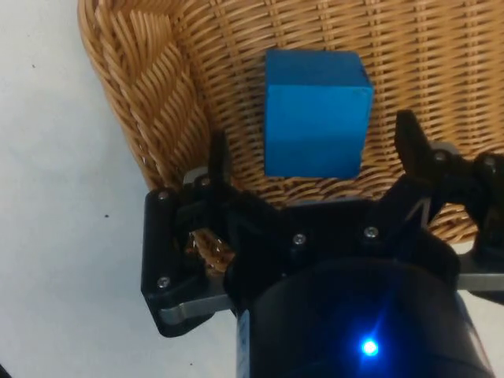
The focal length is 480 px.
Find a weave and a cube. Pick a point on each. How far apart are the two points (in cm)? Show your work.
Weave: at (157, 71), depth ~ 24.7 cm
Cube: at (316, 114), depth ~ 22.8 cm
Offset in the image plane ~ 8.3 cm
Depth offset = 24.7 - 22.8 = 1.9 cm
Distance = sqrt(offset in the image plane**2 + depth offset**2) = sqrt(8.3**2 + 1.9**2) = 8.5 cm
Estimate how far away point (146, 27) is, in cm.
23.3
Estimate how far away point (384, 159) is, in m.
0.30
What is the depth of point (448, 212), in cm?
27.8
